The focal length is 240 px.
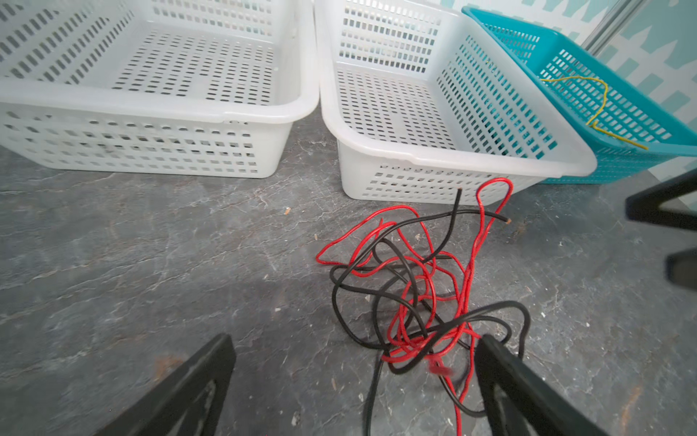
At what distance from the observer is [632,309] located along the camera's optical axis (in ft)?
0.919

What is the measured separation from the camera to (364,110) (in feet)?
1.200

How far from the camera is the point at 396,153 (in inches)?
6.59

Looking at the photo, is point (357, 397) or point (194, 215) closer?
point (357, 397)

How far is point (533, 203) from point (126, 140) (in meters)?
0.456

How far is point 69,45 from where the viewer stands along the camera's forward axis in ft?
0.797

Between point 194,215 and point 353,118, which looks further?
point 353,118

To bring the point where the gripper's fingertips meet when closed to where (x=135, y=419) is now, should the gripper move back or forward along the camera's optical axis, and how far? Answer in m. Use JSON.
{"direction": "back", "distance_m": 0.037}

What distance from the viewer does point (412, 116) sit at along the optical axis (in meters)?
0.390

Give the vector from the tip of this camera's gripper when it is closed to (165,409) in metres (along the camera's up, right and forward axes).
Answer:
(0.003, -0.048, -0.032)

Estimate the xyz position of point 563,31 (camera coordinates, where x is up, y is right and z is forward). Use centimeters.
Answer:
(40.1, 50.7, 58.2)

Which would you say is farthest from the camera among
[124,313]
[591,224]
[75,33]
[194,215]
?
[591,224]

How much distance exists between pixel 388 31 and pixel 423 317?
0.413 meters

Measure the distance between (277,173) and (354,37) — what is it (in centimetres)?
27.7

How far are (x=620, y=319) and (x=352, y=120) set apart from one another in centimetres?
38.5

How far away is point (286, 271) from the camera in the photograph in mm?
212

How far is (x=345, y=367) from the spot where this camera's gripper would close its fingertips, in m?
0.106

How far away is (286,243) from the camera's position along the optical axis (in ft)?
0.741

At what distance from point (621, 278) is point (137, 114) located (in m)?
0.504

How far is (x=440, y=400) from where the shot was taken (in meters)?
0.186

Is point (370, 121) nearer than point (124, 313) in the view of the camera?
No

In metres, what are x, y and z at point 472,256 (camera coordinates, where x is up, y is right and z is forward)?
(-0.041, 0.117, 0.235)

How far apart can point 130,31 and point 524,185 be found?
516mm

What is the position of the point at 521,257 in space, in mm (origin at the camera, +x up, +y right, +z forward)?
(-50, 198, 285)

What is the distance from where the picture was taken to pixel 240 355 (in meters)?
0.172

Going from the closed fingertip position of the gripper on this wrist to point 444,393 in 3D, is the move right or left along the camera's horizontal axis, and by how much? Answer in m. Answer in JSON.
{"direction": "right", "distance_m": 0.071}

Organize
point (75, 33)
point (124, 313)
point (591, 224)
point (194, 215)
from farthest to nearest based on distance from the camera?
point (591, 224)
point (75, 33)
point (194, 215)
point (124, 313)
